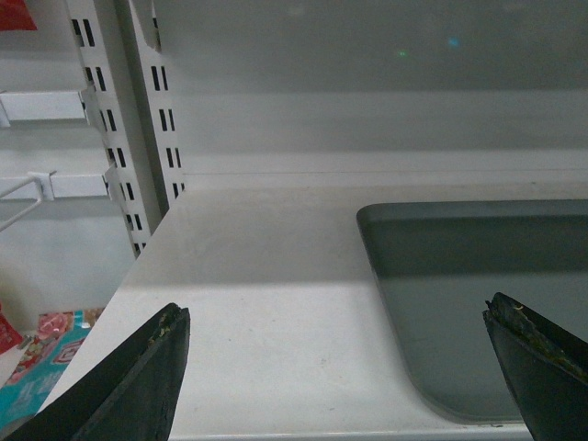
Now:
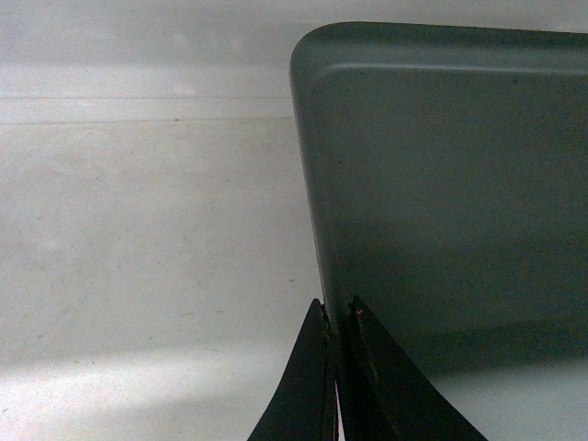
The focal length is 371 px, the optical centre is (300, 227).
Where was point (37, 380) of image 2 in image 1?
[256, 288]
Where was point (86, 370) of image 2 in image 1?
[283, 285]
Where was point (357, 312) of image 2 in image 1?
on the gripper
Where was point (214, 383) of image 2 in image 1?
[359, 295]
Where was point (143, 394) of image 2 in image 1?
[318, 297]
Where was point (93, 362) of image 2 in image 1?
[286, 282]
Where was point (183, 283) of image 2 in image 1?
[331, 254]
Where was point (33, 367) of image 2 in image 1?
[253, 283]
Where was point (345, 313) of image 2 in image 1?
on the gripper
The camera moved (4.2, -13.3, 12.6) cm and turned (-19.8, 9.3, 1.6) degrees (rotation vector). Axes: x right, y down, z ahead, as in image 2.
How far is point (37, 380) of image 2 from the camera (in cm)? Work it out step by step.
Match in image 1: (256, 288)
Lens distortion: small
With the camera's turn undone = (256, 288) rotated by (19.8, -9.3, -1.6) degrees = (192, 160)
Shift in y = 160 - 380 = -220 px
Pixels from centre = 160 - 227 = -67 px
Depth = (focal length · move down - pixels from centre · move ahead) / shift = (371 · (-13.3) - (-67) · 12.6) / (-220) = (-4934.3 - (-844.2)) / (-220) = -4090.1 / (-220) = 18.6 cm
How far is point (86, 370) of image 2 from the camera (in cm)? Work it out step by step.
Match in image 1: (283, 285)
Lens distortion: small
With the camera's turn undone = (283, 285) rotated by (19.8, -9.3, -1.6) degrees = (221, 156)
Shift in y = 156 - 370 = -214 px
Pixels from centre = 156 - 227 = -71 px
Depth = (focal length · move down - pixels from centre · move ahead) / shift = (371 · (-13.3) - (-71) · 12.6) / (-214) = (-4934.3 - (-894.6)) / (-214) = -4039.7 / (-214) = 18.9 cm
